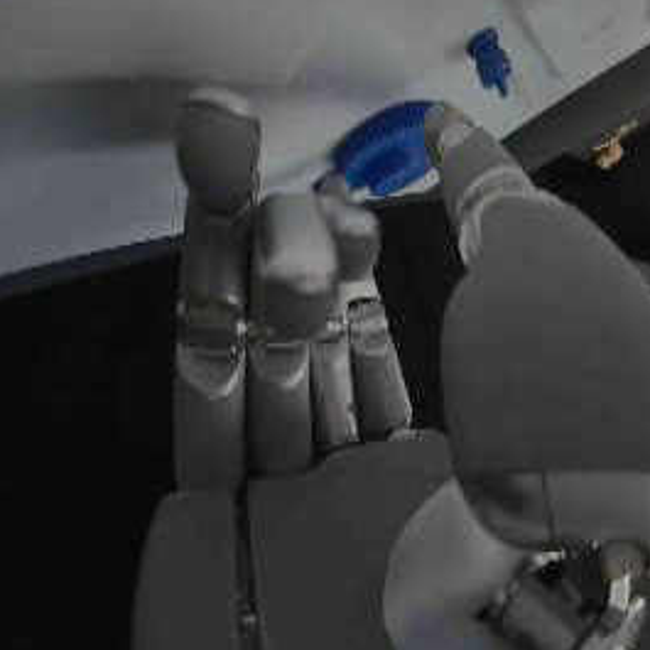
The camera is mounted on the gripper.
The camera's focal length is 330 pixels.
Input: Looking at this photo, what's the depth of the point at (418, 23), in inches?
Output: 3.2 in
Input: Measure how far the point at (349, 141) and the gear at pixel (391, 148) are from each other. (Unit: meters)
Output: 0.020 m
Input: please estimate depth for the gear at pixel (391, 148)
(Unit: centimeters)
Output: 14.1 cm
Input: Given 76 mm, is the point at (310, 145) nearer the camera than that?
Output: no
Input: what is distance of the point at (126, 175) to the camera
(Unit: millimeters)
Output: 102 mm
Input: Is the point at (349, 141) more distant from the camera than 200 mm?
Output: no
